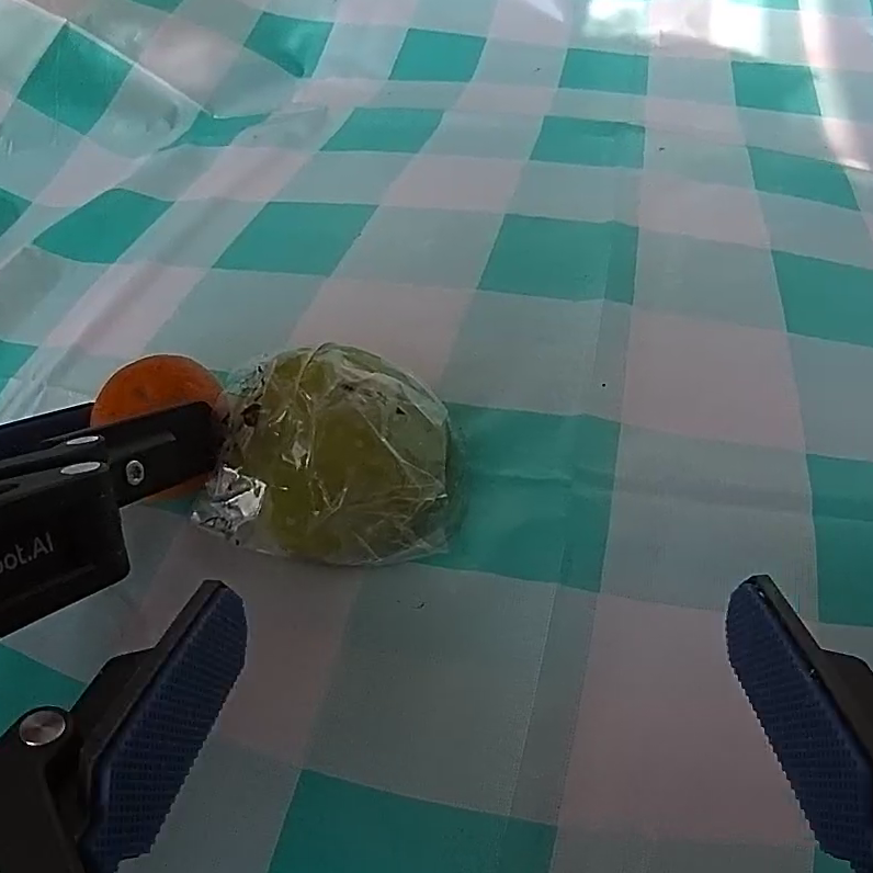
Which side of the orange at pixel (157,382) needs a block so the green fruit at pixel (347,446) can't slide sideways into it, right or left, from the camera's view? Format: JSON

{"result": "right"}

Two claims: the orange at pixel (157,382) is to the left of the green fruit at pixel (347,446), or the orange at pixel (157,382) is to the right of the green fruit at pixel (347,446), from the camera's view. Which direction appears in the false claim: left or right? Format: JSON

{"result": "right"}

